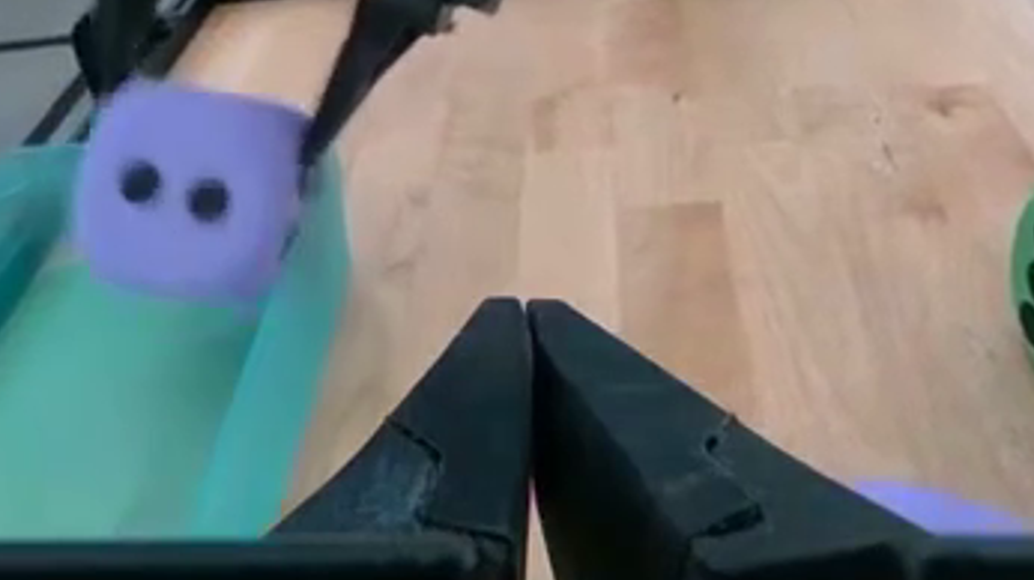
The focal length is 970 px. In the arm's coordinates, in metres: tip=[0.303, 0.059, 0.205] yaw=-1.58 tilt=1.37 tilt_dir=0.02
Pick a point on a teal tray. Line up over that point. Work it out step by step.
Teal tray: pixel (22, 405)
Going straight down, the gripper lands: below the picture
Offset right in the picture ≈ -0.227 m
Offset up in the picture ≈ 0.217 m
Picture right, in the arm's axes = (cos(yaw), sin(yaw)) = (cos(-1.58), sin(-1.58)) = (-0.009, -1.000)
Picture up, in the arm's axes = (-sin(yaw), cos(yaw)) = (1.000, -0.009)
Move = offset right × picture right + offset up × picture up = -0.227 × (-0.009, -1.000) + 0.217 × (1.000, -0.009) = (0.219, 0.225) m
Target = tip + move = (0.303, 0.059) + (0.219, 0.225) = (0.522, 0.284) m
Distance to move = √(0.219² + 0.225²) = 0.314 m
Lined up already (within 0.02 m)? 0.314 ≥ 0.02, so no
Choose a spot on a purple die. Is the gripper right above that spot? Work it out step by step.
Purple die: pixel (189, 171)
Going straight down, the gripper lands: below the picture
Offset right in the picture ≈ -0.117 m
Offset up in the picture ≈ 0.214 m
Picture right, in the arm's axes = (cos(yaw), sin(yaw)) = (cos(-1.58), sin(-1.58)) = (-0.009, -1.000)
Picture up, in the arm's axes = (-sin(yaw), cos(yaw)) = (1.000, -0.009)
Move = offset right × picture right + offset up × picture up = -0.117 × (-0.009, -1.000) + 0.214 × (1.000, -0.009) = (0.215, 0.115) m
Target = tip + move = (0.303, 0.059) + (0.215, 0.115) = (0.518, 0.174) m
Distance to move = √(0.215² + 0.115²) = 0.244 m
Lined up (within 0.02 m)? 0.244 ≥ 0.02, so no
